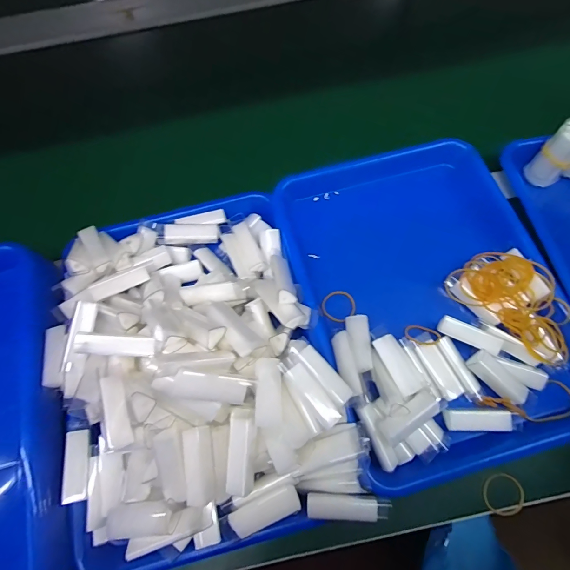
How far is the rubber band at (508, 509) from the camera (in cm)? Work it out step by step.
Edges: (503, 472), (503, 517)
Real size ≈ 4.0 cm
Size in pixels = 517 - 472 = 45 px
Focal length ≈ 340 px
Distance from the camera = focal length * real size / size in pixels = 340 * 4.0 / 45 = 30.2 cm
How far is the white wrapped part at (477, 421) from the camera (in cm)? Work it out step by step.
Edges: (444, 421), (522, 421)
Real size ≈ 7.0 cm
Size in pixels = 522 - 444 = 78 px
Distance from the camera = focal length * real size / size in pixels = 340 * 7.0 / 78 = 30.5 cm
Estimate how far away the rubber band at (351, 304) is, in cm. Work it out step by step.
Edges: (320, 307), (356, 307)
Real size ≈ 3.8 cm
Size in pixels = 356 - 320 = 36 px
Distance from the camera = focal length * real size / size in pixels = 340 * 3.8 / 36 = 35.9 cm
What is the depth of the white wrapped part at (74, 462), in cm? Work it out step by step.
Edges: (79, 429), (73, 503)
Real size ≈ 6.2 cm
Size in pixels = sqrt((79 - 73)^2 + (503 - 429)^2) = 74 px
Distance from the camera = focal length * real size / size in pixels = 340 * 6.2 / 74 = 28.5 cm
